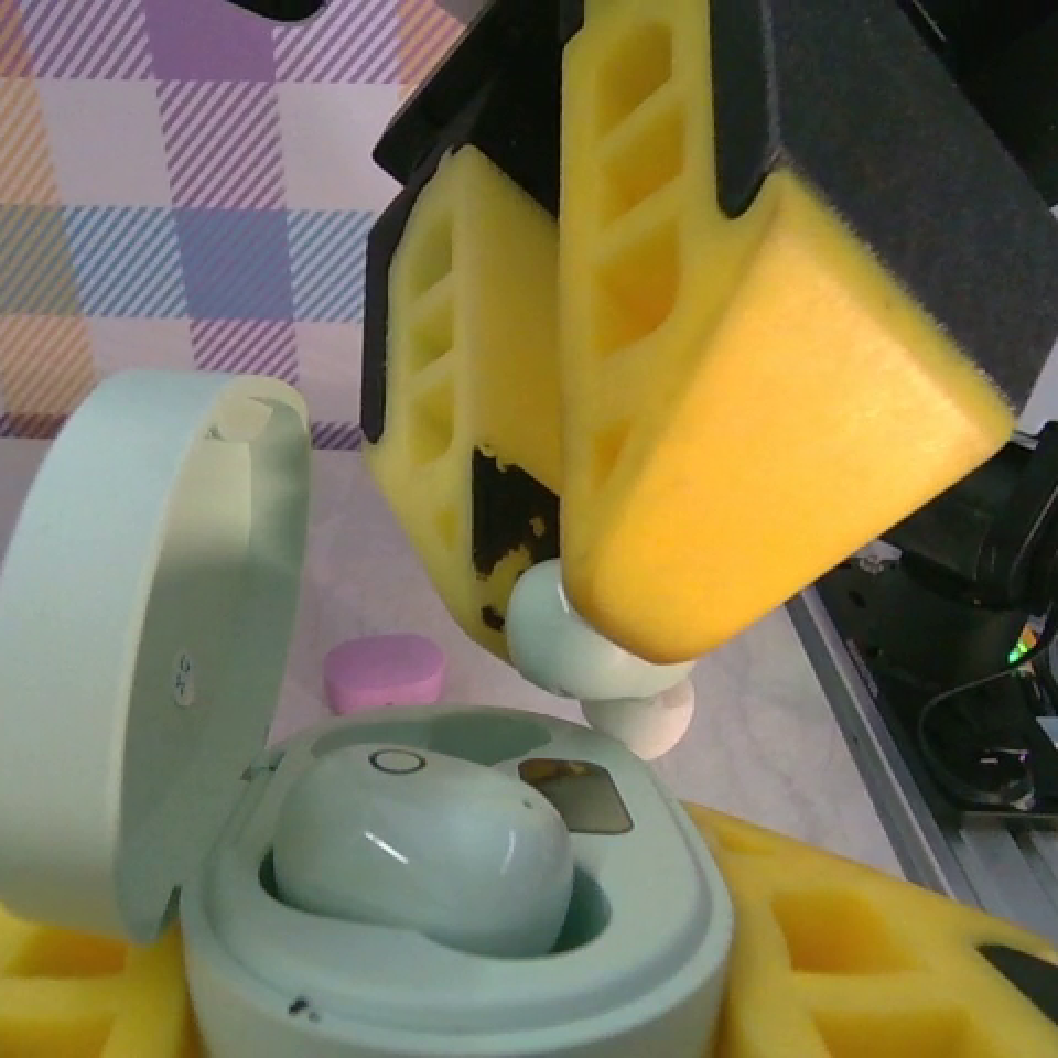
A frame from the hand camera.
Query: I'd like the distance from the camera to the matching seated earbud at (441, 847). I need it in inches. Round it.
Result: Its depth is about 2 in.
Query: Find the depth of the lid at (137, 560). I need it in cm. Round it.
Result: It's about 4 cm away.
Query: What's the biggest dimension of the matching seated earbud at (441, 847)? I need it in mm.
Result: Around 20 mm, longest side.
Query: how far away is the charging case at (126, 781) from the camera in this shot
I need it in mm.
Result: Somewhere near 49 mm.
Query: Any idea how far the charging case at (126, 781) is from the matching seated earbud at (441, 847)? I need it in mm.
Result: 20 mm or so.
